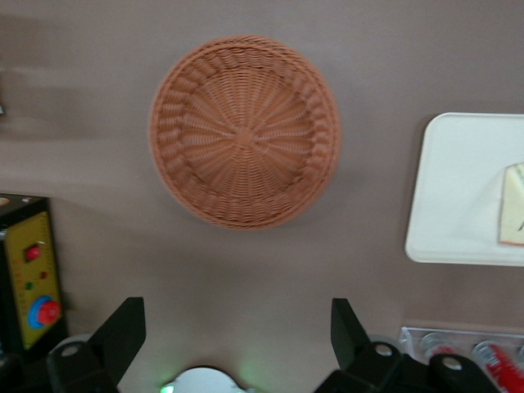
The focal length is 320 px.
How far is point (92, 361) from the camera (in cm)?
10.0
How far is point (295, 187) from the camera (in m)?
0.53
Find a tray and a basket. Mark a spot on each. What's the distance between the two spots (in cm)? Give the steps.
Tray: pixel (458, 188), depth ≈ 54.5 cm
Basket: pixel (244, 131), depth ≈ 52.0 cm
Offset in the image plane ≈ 38.0 cm
Depth offset = 54.5 − 52.0 = 2.5 cm
Distance = √(offset in the image plane² + depth offset²) = √(38.0² + 2.5²) = 38.1 cm
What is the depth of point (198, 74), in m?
0.48
